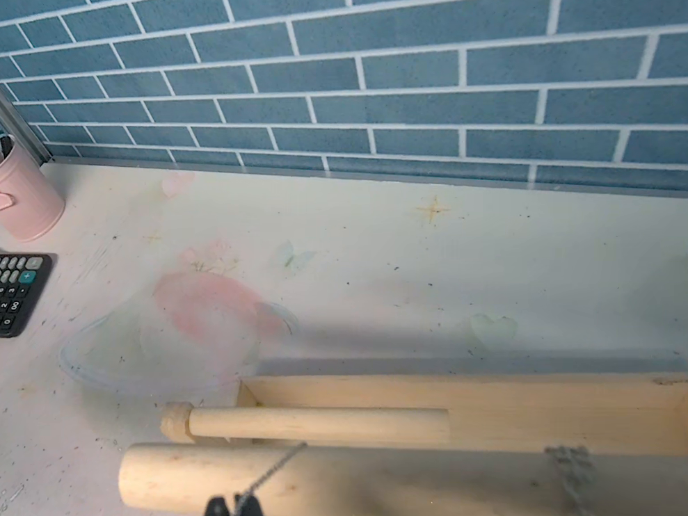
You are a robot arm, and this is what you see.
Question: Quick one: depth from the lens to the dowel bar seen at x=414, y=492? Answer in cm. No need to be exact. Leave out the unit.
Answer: 12

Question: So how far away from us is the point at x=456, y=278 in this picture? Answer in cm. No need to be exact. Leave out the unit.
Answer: 47

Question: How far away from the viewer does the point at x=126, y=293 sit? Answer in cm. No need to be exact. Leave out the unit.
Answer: 51

